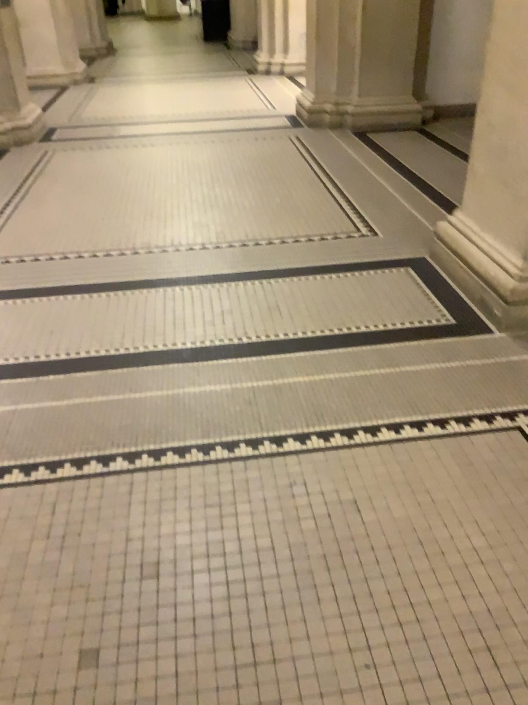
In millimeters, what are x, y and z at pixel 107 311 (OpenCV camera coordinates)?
(-729, -157, 2764)

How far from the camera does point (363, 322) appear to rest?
260 cm

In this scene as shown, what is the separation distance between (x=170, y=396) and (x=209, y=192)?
2.47m

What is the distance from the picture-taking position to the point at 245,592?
4.82ft

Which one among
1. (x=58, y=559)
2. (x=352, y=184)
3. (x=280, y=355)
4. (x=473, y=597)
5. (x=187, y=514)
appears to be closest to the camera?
(x=473, y=597)

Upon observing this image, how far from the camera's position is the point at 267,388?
2201 millimetres

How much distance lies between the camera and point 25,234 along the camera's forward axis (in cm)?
368

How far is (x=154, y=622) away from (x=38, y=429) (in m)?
0.89

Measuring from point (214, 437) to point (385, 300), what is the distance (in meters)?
1.21

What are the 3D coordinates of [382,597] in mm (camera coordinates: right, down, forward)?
(292, 617, 1443)

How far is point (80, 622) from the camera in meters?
1.41

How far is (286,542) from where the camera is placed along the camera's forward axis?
1.60 metres

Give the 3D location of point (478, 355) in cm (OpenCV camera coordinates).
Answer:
(86, 4, 235)

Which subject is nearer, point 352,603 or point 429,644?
point 429,644

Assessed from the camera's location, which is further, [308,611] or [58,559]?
[58,559]

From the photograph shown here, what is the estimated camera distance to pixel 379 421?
2.01 m

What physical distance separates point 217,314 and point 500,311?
1229mm

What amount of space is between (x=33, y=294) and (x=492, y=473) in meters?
2.26

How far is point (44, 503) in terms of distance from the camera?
1740 mm

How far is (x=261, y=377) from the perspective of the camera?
2270 millimetres

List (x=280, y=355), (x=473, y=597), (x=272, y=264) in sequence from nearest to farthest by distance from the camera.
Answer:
(x=473, y=597), (x=280, y=355), (x=272, y=264)

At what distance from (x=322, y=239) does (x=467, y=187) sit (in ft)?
3.03

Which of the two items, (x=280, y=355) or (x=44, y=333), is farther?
(x=44, y=333)
